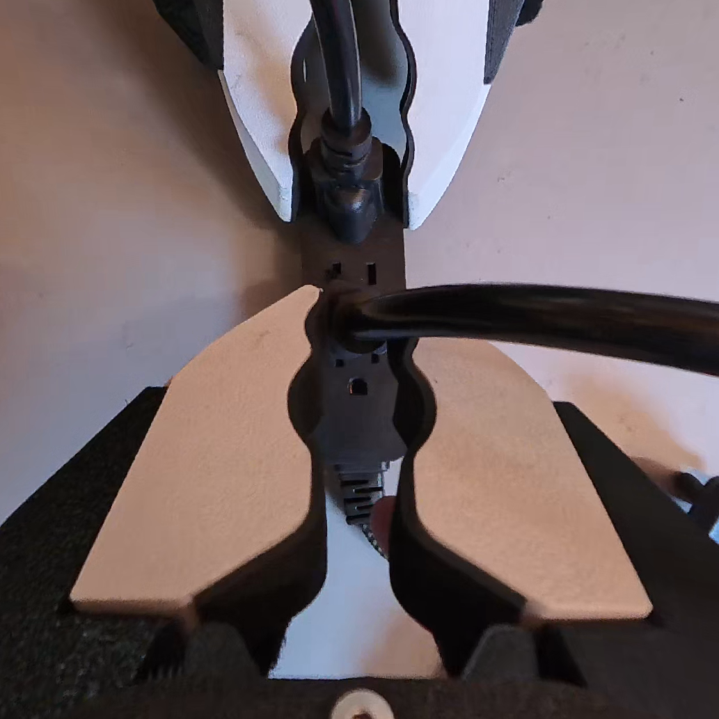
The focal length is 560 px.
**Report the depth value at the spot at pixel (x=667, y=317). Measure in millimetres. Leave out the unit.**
64

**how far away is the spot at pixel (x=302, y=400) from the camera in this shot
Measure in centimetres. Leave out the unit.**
9.7

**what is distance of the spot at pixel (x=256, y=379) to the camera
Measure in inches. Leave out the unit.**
3.9

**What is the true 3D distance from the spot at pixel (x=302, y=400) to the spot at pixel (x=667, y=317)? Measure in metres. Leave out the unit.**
0.058

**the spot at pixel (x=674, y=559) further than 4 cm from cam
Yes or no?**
yes

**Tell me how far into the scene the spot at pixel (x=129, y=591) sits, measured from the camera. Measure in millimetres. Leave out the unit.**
66

